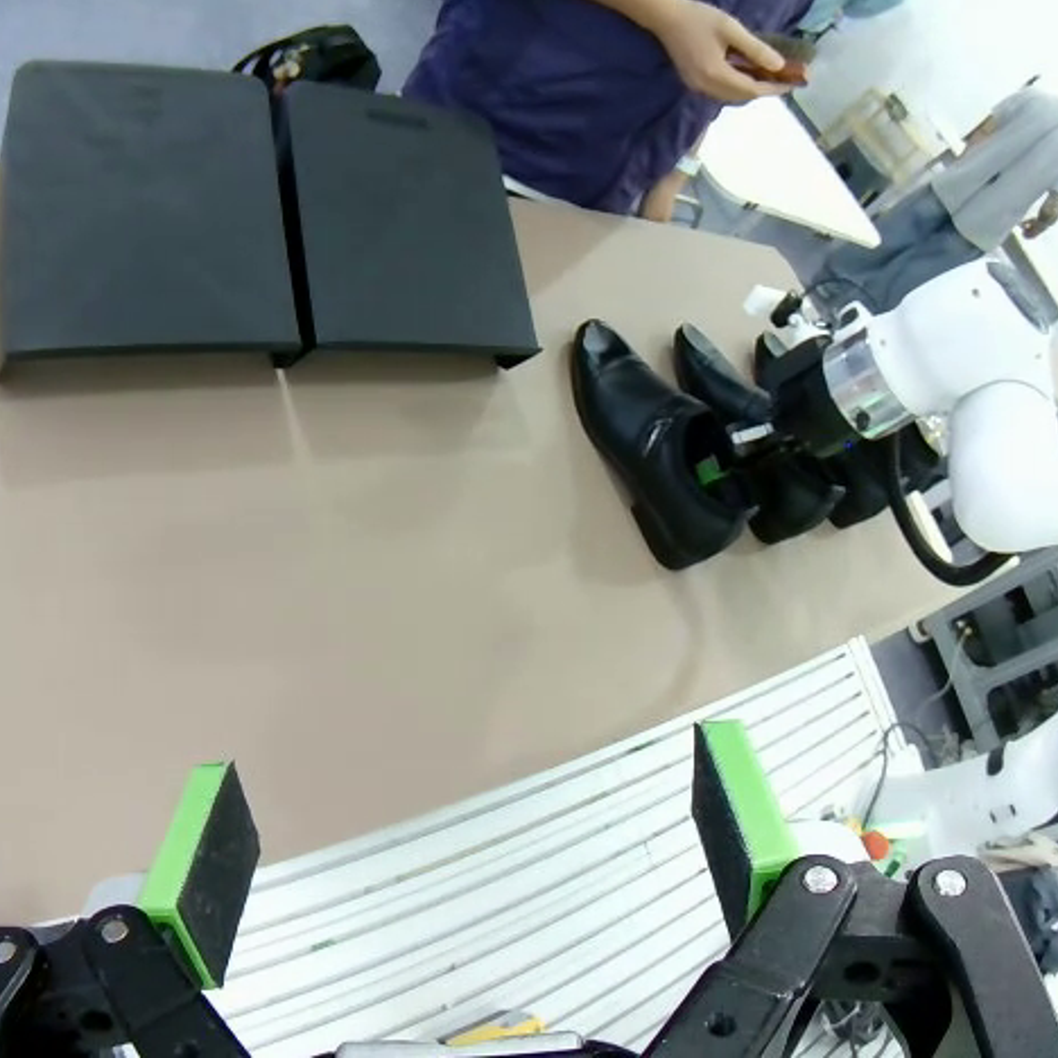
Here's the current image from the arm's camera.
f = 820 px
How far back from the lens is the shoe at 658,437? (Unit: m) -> 0.72 metres.
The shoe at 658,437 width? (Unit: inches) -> 4 inches.
